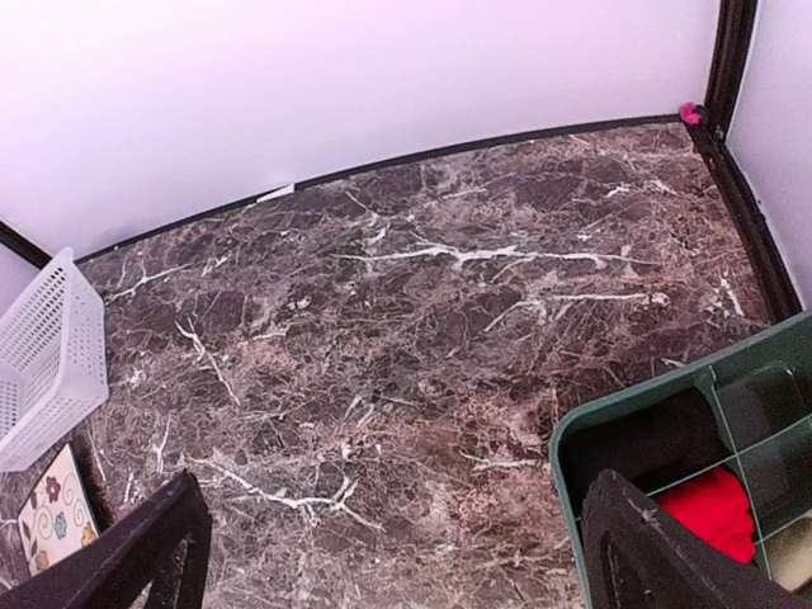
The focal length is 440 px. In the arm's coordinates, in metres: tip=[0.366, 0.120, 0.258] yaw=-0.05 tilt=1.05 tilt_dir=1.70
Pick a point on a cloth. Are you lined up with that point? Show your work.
Cloth: at (708, 504)
Where the gripper would land if lowered vertically: (497, 540)
Gap right in the image: about 0.140 m
Gap up in the image: about -0.003 m
Image right, in the arm's axes = (cos(yaw), sin(yaw)) = (cos(-0.05), sin(-0.05)) = (0.999, -0.050)
Image up, in the arm's axes = (-sin(yaw), cos(yaw)) = (0.050, 0.999)
Move = gap right * image right + gap up * image up = 0.140 * (0.999, -0.050) + (-0.003) * (0.050, 0.999) = (0.140, -0.010) m
Goal = tip + move = (0.366, 0.120) + (0.140, -0.010) = (0.506, 0.110) m
Distance to move = sqrt(0.140^2 + (-0.010)^2) = 0.140 m
Lined up (within 0.02 m)? 0.140 >= 0.02, so no
